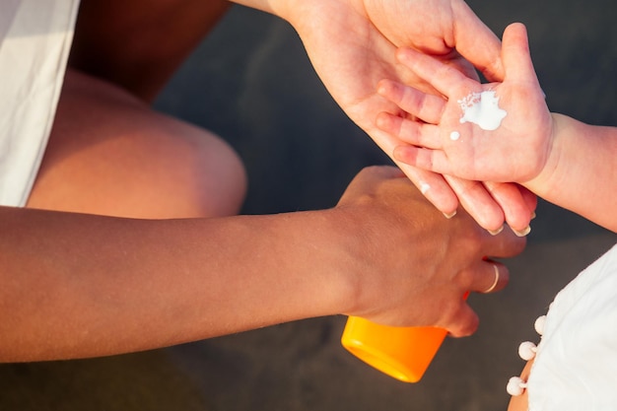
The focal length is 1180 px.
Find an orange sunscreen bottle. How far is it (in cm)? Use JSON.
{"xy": [393, 347], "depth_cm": 71.3}
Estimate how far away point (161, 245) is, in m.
0.631
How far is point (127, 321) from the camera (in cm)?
61.3
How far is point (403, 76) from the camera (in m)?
0.717
